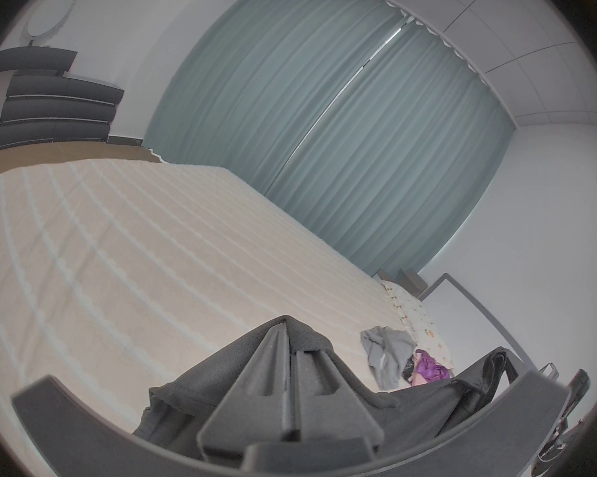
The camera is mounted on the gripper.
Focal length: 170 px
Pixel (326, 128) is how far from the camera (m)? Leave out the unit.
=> 1.28
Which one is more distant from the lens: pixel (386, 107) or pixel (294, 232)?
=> pixel (386, 107)
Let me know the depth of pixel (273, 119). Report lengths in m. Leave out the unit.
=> 1.28
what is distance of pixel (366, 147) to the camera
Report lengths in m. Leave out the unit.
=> 1.29
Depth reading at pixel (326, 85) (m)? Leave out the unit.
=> 1.15
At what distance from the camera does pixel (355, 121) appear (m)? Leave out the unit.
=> 1.23
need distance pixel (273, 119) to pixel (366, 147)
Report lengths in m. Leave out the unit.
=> 0.82
